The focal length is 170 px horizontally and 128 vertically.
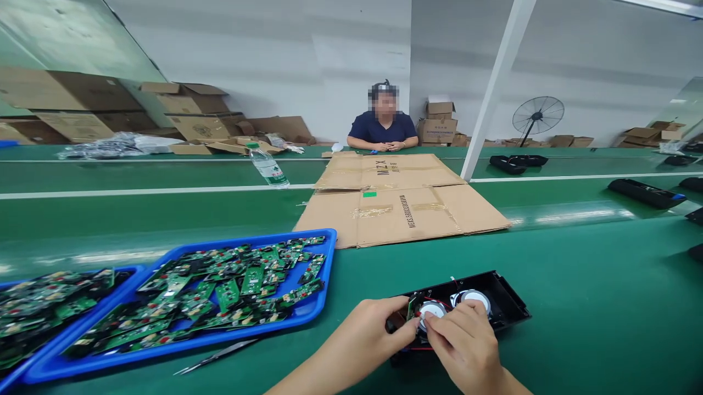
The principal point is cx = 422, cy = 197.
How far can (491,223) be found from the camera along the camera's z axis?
55.5cm

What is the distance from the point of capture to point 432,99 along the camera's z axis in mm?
2815

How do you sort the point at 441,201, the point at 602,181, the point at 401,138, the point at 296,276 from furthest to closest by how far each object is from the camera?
the point at 401,138 > the point at 602,181 > the point at 441,201 > the point at 296,276

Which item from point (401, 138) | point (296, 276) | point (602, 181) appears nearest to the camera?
point (296, 276)

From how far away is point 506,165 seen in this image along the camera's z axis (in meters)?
1.068

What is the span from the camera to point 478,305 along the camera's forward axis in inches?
8.93

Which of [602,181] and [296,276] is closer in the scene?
[296,276]

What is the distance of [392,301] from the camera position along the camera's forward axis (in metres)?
0.203

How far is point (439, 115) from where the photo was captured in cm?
285.1

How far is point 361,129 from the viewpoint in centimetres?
130.7

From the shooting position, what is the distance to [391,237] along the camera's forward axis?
483mm

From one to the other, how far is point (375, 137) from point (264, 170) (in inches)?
34.68

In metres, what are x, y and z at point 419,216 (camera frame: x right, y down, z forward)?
(-0.011, 0.084, 0.566)

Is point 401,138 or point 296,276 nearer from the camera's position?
point 296,276

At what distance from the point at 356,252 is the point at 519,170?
1049mm

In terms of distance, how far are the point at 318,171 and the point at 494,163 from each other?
1097mm

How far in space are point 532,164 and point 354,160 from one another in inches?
43.36

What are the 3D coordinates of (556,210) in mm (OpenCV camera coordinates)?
(558, 73, 722)

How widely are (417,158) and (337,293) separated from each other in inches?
38.36

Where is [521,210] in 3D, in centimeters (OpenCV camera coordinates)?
(41.0, 7.2, 72.0)

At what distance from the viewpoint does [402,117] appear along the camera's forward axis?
4.340 feet

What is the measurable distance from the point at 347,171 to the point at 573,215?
101.0cm
